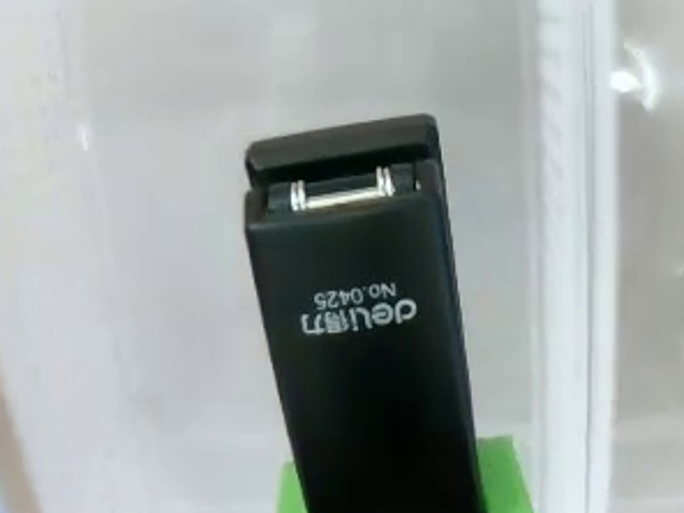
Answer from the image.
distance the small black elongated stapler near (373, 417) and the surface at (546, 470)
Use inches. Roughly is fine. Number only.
10
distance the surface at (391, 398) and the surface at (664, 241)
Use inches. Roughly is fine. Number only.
9
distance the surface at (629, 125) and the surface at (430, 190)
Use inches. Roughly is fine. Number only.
9
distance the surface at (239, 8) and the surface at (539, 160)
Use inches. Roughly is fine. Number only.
5
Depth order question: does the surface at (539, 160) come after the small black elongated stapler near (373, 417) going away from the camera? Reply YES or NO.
YES.
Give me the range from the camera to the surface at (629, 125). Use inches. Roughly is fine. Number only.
12
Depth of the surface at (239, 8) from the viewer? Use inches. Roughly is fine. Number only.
12
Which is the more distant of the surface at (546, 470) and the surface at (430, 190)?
surface at (546, 470)
